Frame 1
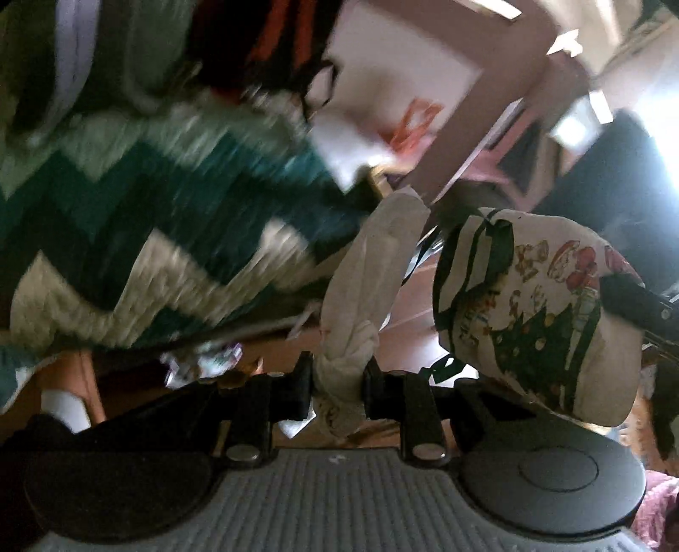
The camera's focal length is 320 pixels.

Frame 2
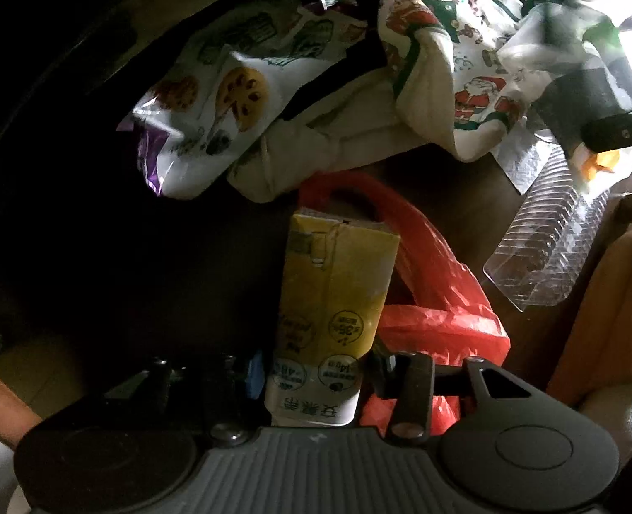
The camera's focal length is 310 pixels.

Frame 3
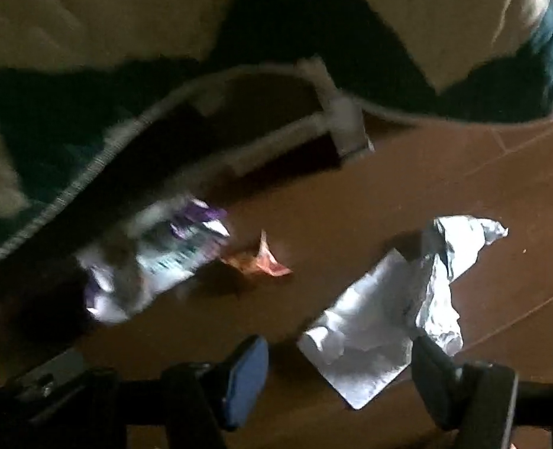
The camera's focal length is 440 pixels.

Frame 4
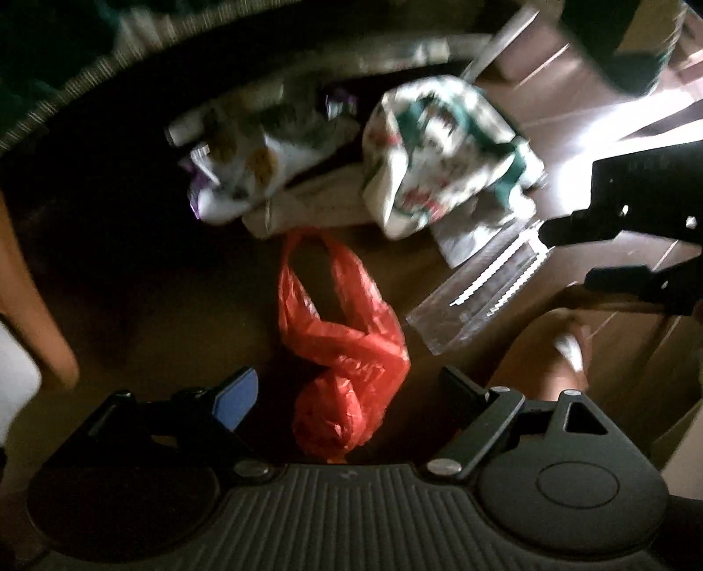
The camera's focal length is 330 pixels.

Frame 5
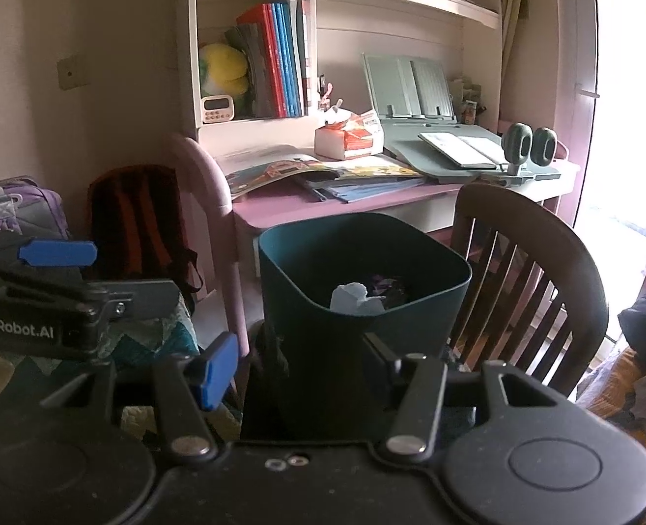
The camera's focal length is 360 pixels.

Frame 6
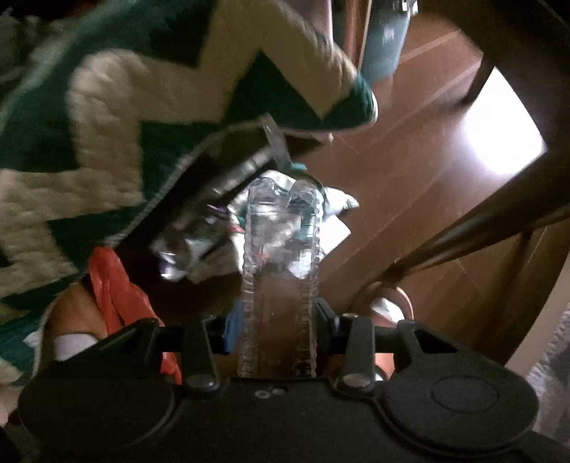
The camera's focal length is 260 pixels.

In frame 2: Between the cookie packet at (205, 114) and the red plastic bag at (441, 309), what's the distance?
Roughly 163 mm

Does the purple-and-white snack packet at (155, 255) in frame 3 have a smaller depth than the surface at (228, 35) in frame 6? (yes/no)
No

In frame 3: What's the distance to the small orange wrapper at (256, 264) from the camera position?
Roughly 380 mm

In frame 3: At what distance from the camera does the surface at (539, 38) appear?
Roughly 172 mm

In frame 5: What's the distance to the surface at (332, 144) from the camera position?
Roughly 721 mm

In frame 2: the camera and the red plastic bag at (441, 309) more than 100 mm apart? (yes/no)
Yes

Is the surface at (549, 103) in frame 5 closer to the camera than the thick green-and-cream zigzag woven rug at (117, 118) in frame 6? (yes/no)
No

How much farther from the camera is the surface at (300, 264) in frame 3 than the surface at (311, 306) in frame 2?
290 mm

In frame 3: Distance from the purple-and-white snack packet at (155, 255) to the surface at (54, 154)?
Roughly 208 mm

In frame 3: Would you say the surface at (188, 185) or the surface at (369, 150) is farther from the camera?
The surface at (369, 150)

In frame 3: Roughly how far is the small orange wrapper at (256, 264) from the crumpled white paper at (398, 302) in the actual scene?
Roughly 128 mm

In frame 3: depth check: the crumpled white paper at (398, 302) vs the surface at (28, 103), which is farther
The crumpled white paper at (398, 302)

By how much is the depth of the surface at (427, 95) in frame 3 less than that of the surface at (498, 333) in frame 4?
104 mm

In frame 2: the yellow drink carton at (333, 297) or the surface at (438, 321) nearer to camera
The yellow drink carton at (333, 297)

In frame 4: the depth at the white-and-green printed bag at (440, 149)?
Roughly 243 mm

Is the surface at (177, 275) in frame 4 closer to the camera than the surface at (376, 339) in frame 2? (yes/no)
No

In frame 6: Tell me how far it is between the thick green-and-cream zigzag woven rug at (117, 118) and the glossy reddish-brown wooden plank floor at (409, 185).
Roughly 481 mm

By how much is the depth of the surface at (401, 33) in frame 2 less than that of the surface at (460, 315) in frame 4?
195 mm

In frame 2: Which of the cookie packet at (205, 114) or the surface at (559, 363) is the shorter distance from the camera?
The cookie packet at (205, 114)

